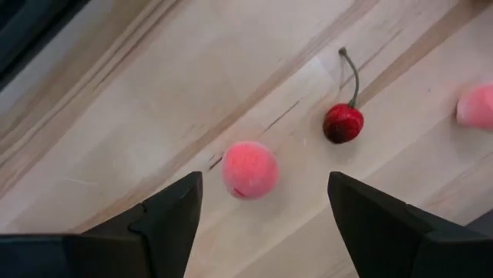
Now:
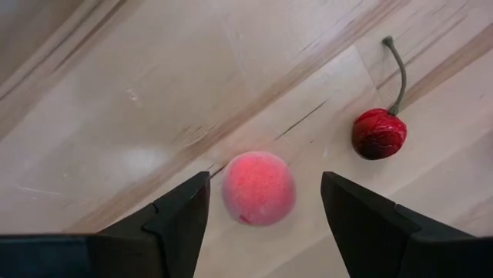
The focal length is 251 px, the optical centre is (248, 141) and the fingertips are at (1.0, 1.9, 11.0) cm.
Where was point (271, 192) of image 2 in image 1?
[259, 174]
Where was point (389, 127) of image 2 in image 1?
[347, 116]
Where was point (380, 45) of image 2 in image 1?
[337, 54]
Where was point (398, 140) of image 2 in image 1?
[356, 125]
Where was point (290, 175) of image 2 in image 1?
[274, 161]
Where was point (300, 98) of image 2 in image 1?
[280, 98]
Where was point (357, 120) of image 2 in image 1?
[326, 113]
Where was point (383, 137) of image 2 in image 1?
[344, 124]
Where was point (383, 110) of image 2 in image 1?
[345, 104]
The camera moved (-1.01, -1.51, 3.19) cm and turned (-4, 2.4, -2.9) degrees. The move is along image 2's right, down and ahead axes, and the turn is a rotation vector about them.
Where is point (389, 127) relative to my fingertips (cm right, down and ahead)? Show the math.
In image 1: (347, 116)
Lens distortion: small
Corrected for the turn = (347, 116) rotated by (4, -2.4, 2.9) degrees = (337, 103)
Disparity in x = 337 - 389 = -52 px
Pixels from centre = 337 - 248 = 89 px
Depth = (focal length * move right - pixels from centre * move ahead) / disparity = (251 * (-1.01) - 89 * 3.19) / (-52) = (-253.51 - 283.91) / (-52) = -537.42 / (-52) = 10.3 cm
Right of the camera = (x - centre x) * depth / focal length = (389 - 248) * 10.3 / 251 = 5.8 cm
Down from the camera = (y - centre y) * depth / focal length = (127 - 141) * 10.3 / 251 = -0.6 cm
From the fingertips = (right, down, depth) - fingertips = (5.8, -0.6, 10.3) - (1.0, 1.9, 11.0) = (4.8, -2.5, -0.7) cm
Between the fingers? no
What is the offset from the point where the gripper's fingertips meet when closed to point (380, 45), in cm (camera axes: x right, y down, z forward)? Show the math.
In image 1: (337, 54)
Lens distortion: small
Corrected for the turn = (337, 54) rotated by (4, -2.4, 2.9) degrees = (332, 40)
Disparity in x = 332 - 380 = -48 px
Pixels from centre = 332 - 248 = 84 px
Depth = (focal length * move right - pixels from centre * move ahead) / disparity = (251 * (-1.01) - 84 * 3.19) / (-48) = (-253.51 - 267.96) / (-48) = -521.47 / (-48) = 10.9 cm
Right of the camera = (x - centre x) * depth / focal length = (380 - 248) * 10.9 / 251 = 5.7 cm
Down from the camera = (y - centre y) * depth / focal length = (45 - 141) * 10.9 / 251 = -4.2 cm
From the fingertips = (right, down, depth) - fingertips = (5.7, -4.2, 10.9) - (1.0, 1.9, 11.0) = (4.7, -6.1, -0.1) cm
Between the fingers? no
